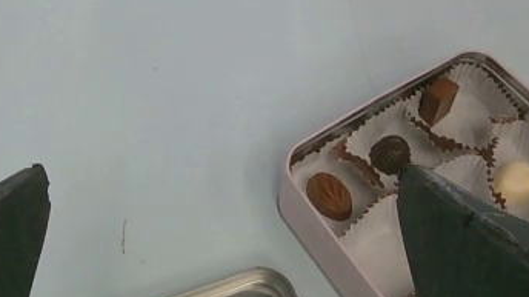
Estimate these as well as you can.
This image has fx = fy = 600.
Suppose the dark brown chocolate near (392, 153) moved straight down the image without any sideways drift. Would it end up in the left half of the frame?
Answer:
no
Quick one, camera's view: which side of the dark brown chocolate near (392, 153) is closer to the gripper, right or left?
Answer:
left
